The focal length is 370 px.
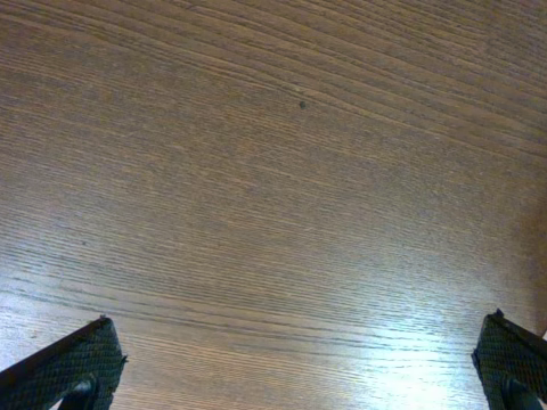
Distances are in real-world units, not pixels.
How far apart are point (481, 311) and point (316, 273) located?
0.12 metres

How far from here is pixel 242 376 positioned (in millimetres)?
265

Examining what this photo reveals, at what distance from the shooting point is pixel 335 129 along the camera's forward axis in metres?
0.21

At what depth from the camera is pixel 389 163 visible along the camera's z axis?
0.22 m

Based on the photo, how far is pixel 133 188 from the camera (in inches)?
8.73

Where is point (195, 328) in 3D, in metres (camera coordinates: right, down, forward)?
(-0.052, 0.083, 0.252)

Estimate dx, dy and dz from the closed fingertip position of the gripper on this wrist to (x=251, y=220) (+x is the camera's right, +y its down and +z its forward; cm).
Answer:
(-2.0, -2.5, 13.3)

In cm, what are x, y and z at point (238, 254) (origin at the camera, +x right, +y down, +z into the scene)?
(-2.1, 3.1, 23.5)

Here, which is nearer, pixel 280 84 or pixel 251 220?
pixel 280 84

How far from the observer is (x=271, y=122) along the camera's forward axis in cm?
21.0

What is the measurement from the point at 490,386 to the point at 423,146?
156 millimetres

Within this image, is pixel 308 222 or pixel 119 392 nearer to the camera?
pixel 308 222

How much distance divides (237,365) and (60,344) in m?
0.20

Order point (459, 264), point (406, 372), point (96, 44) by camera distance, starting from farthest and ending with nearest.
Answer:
point (406, 372) > point (459, 264) > point (96, 44)

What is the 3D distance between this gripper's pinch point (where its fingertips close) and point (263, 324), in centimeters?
16.4

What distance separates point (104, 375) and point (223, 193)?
0.462 feet

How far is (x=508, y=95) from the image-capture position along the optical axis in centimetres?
20.5

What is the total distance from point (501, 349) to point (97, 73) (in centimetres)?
21.5

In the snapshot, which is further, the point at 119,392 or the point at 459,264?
the point at 119,392

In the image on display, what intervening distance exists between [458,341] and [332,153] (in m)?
0.17

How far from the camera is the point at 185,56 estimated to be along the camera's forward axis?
0.20m

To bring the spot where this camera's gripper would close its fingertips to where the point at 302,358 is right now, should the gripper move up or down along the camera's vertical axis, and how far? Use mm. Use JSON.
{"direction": "down", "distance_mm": 75}

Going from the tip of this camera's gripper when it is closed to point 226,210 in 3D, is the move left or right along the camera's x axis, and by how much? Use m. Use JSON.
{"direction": "left", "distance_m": 0.035}

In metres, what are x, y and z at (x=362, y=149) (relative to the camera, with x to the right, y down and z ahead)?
(0.053, -0.033, 0.215)

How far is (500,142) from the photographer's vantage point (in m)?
0.21

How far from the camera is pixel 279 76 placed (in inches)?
7.98

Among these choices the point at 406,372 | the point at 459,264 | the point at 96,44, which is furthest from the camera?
the point at 406,372
